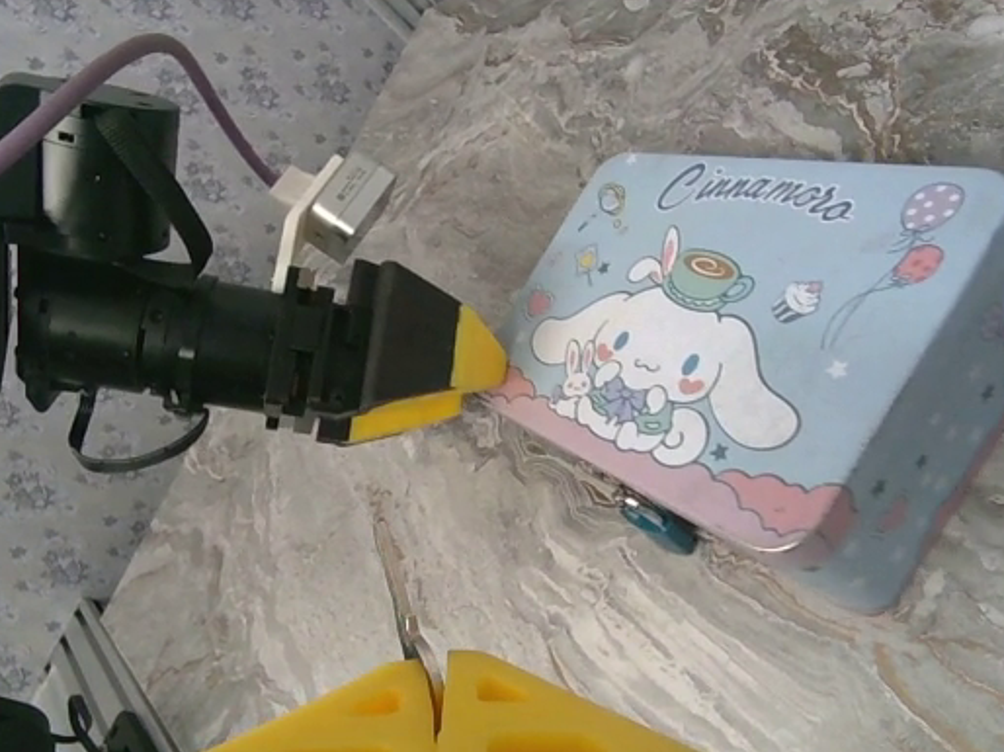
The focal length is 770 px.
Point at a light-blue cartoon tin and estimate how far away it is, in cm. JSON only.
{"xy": [786, 348], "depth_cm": 22.7}
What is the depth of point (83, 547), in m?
0.743
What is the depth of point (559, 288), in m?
0.321
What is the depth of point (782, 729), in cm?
26.1
